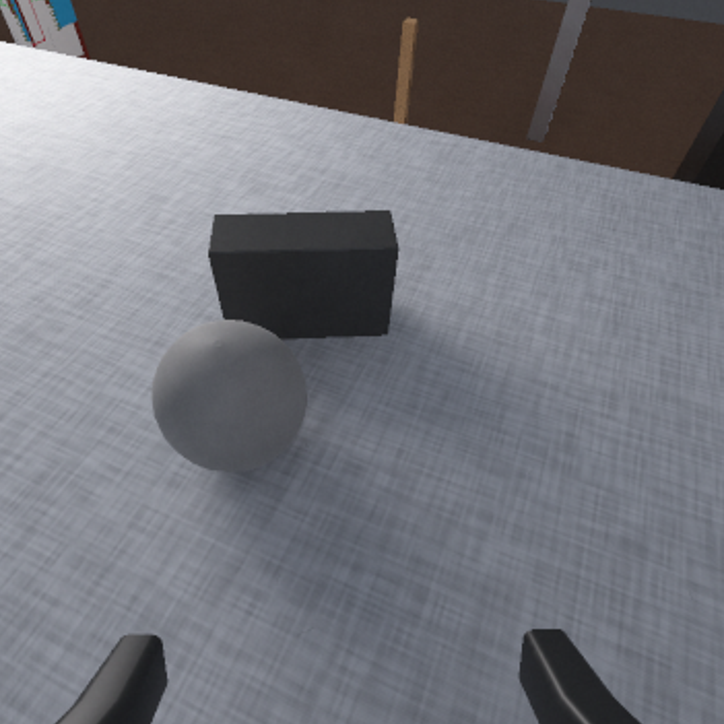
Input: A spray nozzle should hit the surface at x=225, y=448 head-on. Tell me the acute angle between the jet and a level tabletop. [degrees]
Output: 12
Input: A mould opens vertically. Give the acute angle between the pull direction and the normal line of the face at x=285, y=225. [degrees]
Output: 0
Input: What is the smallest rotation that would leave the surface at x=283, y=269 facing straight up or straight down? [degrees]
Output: 90
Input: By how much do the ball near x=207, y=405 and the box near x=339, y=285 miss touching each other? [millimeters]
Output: 34
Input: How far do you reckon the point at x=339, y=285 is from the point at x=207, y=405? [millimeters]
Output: 110
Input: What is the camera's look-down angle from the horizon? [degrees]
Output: 48
